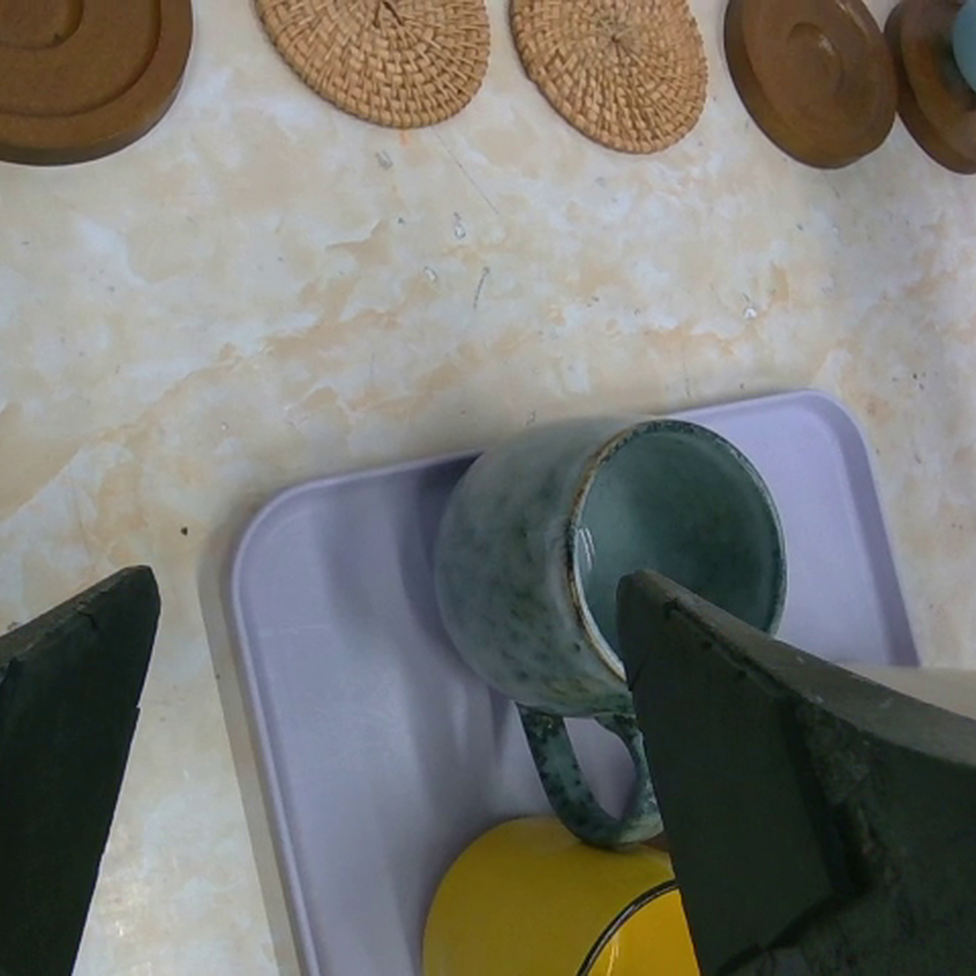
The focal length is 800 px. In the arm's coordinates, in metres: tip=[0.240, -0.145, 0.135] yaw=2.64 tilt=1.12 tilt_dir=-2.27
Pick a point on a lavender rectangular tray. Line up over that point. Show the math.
Lavender rectangular tray: pixel (393, 757)
Spot straight below the gripper: (255, 619)
Offset right in the picture ≈ 0.050 m
Offset up in the picture ≈ -0.046 m
Picture right, in the arm's axes = (cos(yaw), sin(yaw)) = (cos(2.64), sin(2.64)) = (-0.877, 0.481)
Picture up, in the arm's axes = (-sin(yaw), cos(yaw)) = (-0.481, -0.877)
Move = offset right × picture right + offset up × picture up = 0.050 × (-0.877, 0.481) + (-0.046) × (-0.481, -0.877) = (-0.022, 0.064) m
Goal = tip + move = (0.240, -0.145) + (-0.022, 0.064) = (0.218, -0.081) m
Distance to move = √((-0.022)² + 0.064²) = 0.068 m
Already lined up (within 0.02 m)? 0.068 ≥ 0.02, so no
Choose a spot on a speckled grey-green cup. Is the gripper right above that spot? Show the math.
Speckled grey-green cup: pixel (572, 507)
Spot straight below the gripper: (255, 619)
Offset right in the picture ≈ 0.065 m
Offset up in the picture ≈ 0.027 m
Picture right, in the arm's axes = (cos(yaw), sin(yaw)) = (cos(2.64), sin(2.64)) = (-0.877, 0.481)
Picture up, in the arm's axes = (-sin(yaw), cos(yaw)) = (-0.481, -0.877)
Move = offset right × picture right + offset up × picture up = 0.065 × (-0.877, 0.481) + 0.027 × (-0.481, -0.877) = (-0.070, 0.008) m
Goal = tip + move = (0.240, -0.145) + (-0.070, 0.008) = (0.170, -0.137) m
Distance to move = √((-0.070)² + 0.008²) = 0.070 m
Lined up (within 0.02 m)? 0.070 ≥ 0.02, so no
